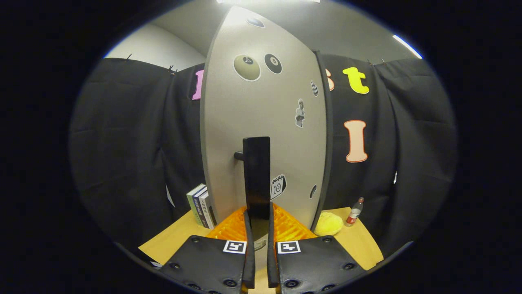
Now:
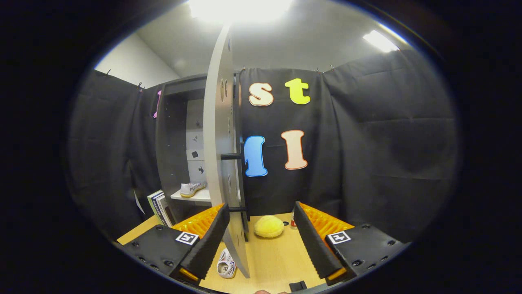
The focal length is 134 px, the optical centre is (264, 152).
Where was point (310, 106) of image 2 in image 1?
[370, 97]
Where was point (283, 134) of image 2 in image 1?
[346, 124]
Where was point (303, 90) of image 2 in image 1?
[361, 79]
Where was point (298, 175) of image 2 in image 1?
[356, 168]
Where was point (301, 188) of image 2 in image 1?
[358, 182]
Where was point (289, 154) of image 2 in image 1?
[351, 145]
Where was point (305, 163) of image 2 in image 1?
[365, 156]
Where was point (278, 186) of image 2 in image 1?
[337, 178]
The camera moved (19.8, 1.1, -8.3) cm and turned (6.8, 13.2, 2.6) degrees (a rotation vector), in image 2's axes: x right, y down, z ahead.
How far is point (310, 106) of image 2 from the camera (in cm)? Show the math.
Same point in image 1: (370, 97)
Lens distortion: too large to triangulate
Estimated depth ≈ 90.8 cm
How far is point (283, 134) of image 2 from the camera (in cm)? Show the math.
Same point in image 1: (346, 124)
Lens distortion: too large to triangulate
Estimated depth ≈ 90.1 cm
